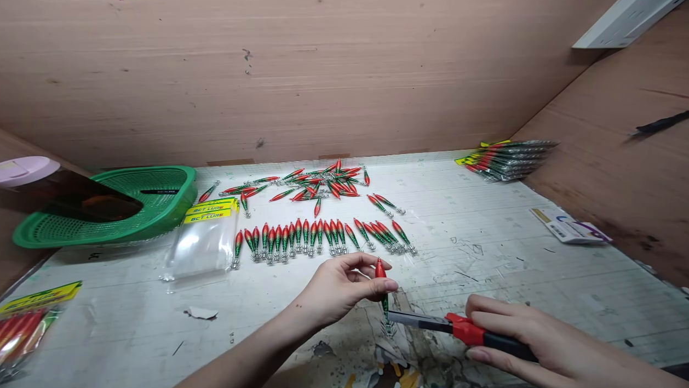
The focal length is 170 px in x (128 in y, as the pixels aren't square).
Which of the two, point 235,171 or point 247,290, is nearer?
point 247,290

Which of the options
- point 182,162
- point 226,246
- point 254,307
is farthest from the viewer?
point 182,162

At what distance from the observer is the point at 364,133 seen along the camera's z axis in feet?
1.46

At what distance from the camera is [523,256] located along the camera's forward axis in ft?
1.23

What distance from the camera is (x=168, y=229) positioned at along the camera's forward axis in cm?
37.6

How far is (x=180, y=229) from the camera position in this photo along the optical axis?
37.4 centimetres

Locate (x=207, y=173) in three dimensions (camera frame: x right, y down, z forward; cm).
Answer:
(-40.3, -8.1, 48.8)

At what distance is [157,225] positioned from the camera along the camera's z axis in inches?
13.26

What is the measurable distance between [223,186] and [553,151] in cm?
89.3

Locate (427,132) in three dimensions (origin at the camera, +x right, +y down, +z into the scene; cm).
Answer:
(22.6, -22.4, 48.4)

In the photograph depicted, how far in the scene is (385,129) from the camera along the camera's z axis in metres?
0.45

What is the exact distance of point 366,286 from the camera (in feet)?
0.65

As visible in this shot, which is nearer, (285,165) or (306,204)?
(306,204)

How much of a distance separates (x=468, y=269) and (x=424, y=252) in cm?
8.5

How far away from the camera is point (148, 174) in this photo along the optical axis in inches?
17.22

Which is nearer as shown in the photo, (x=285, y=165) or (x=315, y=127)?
(x=315, y=127)

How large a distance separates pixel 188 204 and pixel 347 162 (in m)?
0.45

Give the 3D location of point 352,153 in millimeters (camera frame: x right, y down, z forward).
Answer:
(23, -155, 504)

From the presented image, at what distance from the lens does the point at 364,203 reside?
45.3 cm

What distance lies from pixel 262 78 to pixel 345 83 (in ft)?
0.49

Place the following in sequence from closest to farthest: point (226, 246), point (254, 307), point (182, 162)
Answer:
1. point (254, 307)
2. point (226, 246)
3. point (182, 162)

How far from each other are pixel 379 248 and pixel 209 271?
34.2cm

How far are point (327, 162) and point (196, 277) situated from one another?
1.520 feet
